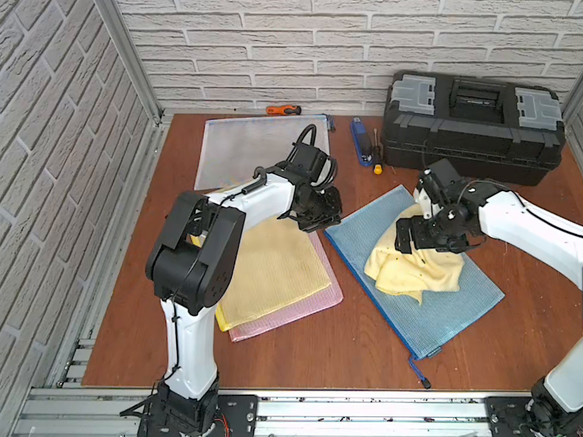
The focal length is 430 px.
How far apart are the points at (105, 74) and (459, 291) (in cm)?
94.2
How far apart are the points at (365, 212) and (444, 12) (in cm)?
51.3
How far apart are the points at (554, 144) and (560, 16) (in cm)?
32.7
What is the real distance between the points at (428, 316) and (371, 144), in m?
0.430
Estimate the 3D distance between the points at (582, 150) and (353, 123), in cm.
64.8
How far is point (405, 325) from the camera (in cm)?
86.4
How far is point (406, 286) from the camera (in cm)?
88.9
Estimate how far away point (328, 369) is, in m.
0.811
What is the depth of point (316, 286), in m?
0.909
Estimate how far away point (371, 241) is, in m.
0.970
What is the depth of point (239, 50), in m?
1.112
